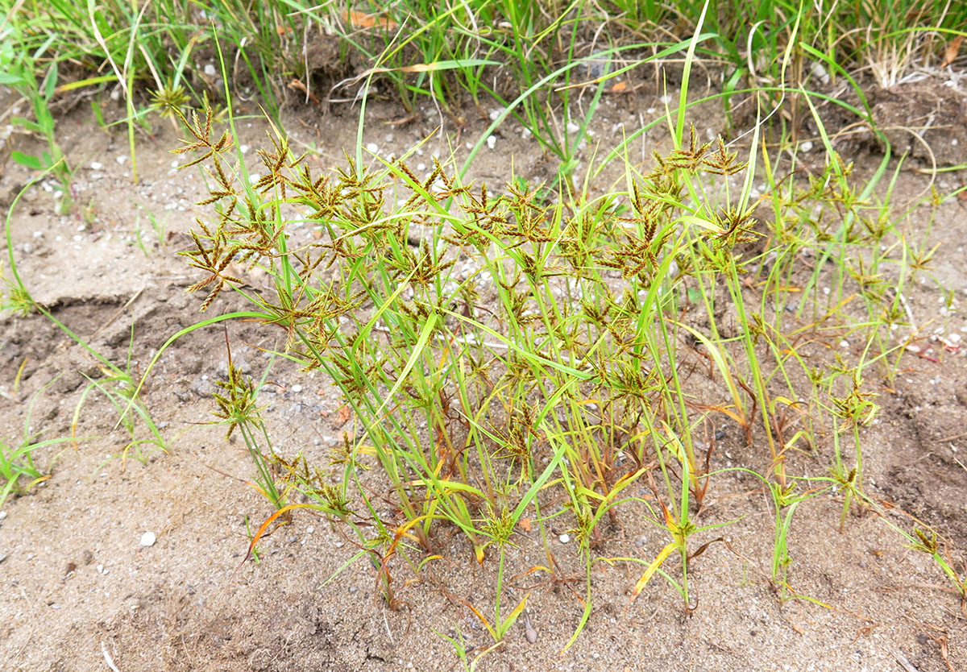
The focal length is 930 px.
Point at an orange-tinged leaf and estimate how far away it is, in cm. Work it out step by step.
Position in the image: (651, 570)
Edge pixels: (628, 603), (673, 541)
Apparent size = √((673 − 628)² + (603 − 541)²) = 77 px
Actual size ≈ 3.6 cm
Depth = focal length × actual size / apparent size = 930 × 3.6 / 77 = 43.5 cm
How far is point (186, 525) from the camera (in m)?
0.54
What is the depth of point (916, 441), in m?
0.56
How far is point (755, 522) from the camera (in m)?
0.53
